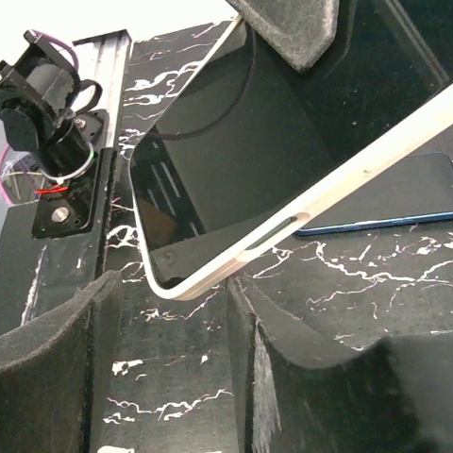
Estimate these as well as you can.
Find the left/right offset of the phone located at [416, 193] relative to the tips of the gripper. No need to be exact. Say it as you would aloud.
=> Right: twenty centimetres.
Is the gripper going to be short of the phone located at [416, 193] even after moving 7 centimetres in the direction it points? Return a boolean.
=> True
